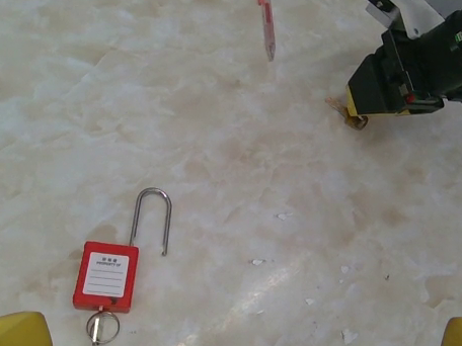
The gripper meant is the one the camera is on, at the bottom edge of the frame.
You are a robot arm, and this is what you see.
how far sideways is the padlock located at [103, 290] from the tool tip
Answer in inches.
3.9 in left
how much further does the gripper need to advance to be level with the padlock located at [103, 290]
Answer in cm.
14.7 cm
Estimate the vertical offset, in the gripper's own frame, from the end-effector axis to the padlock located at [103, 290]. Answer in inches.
4.4 in down
